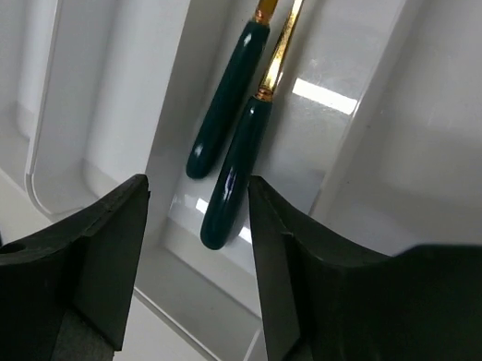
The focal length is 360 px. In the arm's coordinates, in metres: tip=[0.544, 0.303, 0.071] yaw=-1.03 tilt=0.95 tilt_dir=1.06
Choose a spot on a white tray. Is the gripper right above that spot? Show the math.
White tray: at (129, 37)
Going straight down, the gripper lands at: (231, 173)
Gap right in the picture ≈ -0.078 m
Gap up in the picture ≈ 0.072 m
Picture right, in the arm's axes = (cos(yaw), sin(yaw)) = (cos(-1.03), sin(-1.03)) = (0.515, -0.857)
Picture up, in the arm's axes = (-sin(yaw), cos(yaw)) = (0.857, 0.515)
Move = gap right × picture right + gap up × picture up = -0.078 × (0.515, -0.857) + 0.072 × (0.857, 0.515) = (0.022, 0.104) m
Goal = tip + move = (0.544, 0.303) + (0.022, 0.104) = (0.566, 0.407) m
Length of the move = √(0.022² + 0.104²) = 0.106 m
Lined up (within 0.02 m)? 0.106 ≥ 0.02, so no
